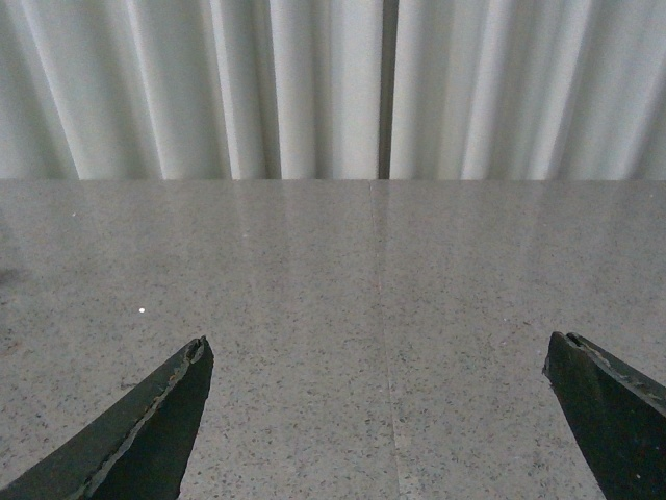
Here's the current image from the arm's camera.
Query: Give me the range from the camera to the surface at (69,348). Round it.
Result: 33 centimetres
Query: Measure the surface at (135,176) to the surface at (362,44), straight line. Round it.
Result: 44 centimetres
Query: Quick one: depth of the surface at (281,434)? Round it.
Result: 26 centimetres
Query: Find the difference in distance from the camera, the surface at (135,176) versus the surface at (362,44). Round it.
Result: 15 centimetres
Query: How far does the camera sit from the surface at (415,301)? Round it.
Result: 38 centimetres
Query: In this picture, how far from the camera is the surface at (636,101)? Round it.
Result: 62 centimetres
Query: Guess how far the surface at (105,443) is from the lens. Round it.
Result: 7 centimetres
